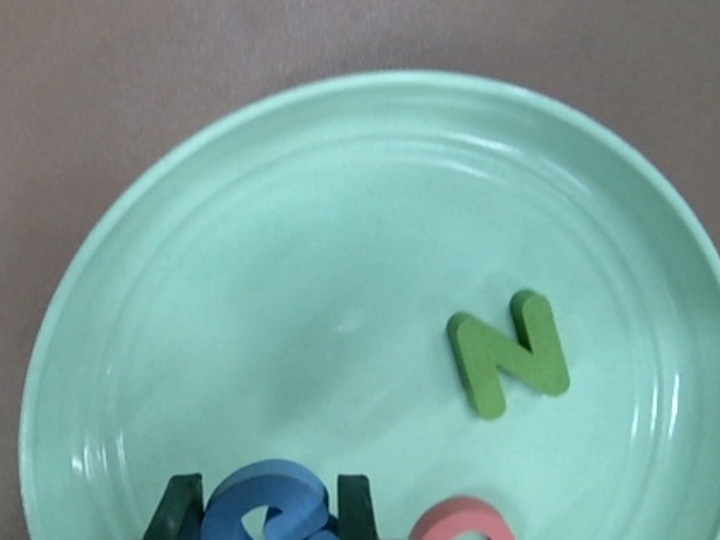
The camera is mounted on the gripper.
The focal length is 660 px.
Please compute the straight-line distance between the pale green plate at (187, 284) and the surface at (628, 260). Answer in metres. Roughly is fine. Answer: 0.13
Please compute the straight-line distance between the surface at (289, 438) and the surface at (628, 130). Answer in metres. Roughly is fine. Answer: 0.14
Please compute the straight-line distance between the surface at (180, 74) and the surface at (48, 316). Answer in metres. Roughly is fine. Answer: 0.07
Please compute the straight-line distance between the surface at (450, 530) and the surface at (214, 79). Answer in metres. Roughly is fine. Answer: 0.15
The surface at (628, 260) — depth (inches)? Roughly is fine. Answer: 8
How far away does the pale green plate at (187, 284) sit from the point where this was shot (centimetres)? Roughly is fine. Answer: 18
